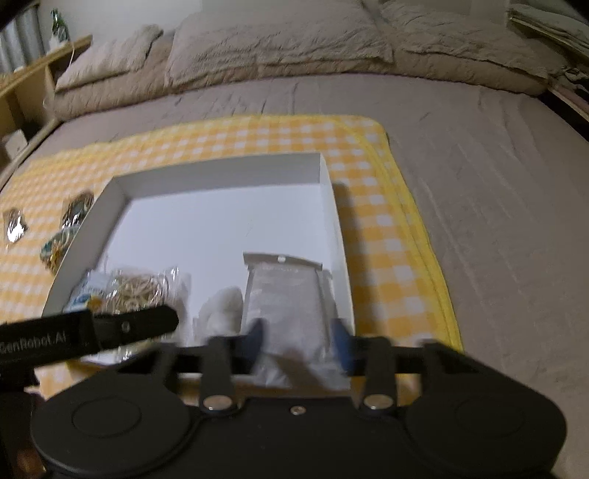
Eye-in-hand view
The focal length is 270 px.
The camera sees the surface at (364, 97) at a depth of 56.1 cm.
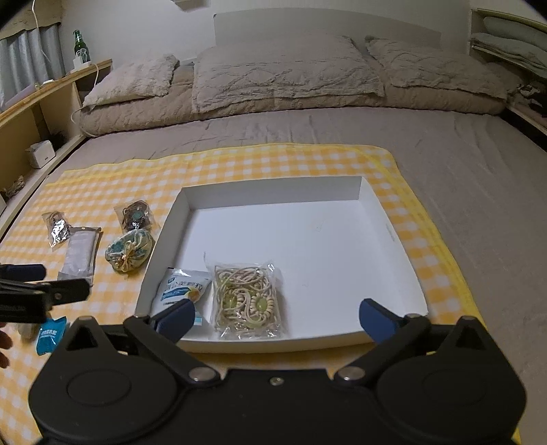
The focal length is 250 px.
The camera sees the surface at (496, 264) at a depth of 31.3 cm.
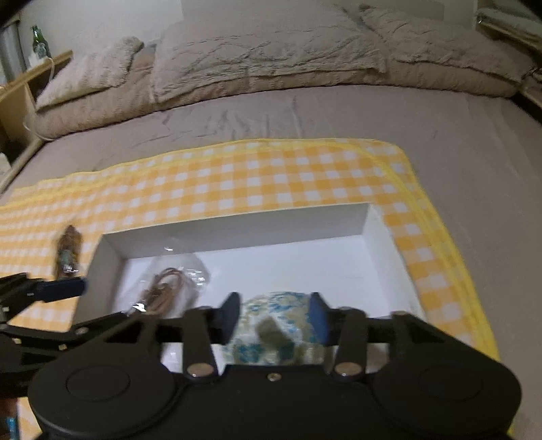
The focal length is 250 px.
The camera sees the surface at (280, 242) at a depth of 28.5 cm.
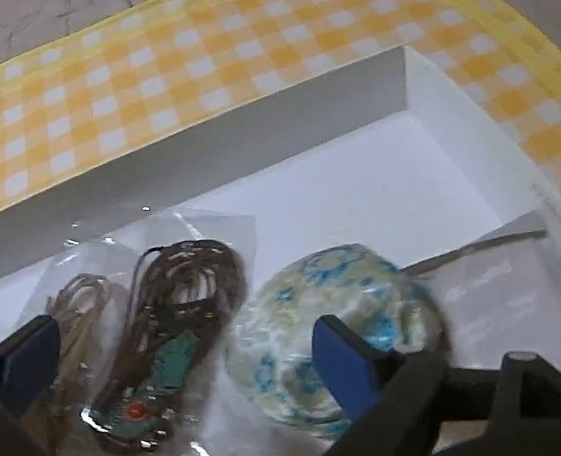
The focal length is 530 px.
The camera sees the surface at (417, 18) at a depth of 37.5 cm.
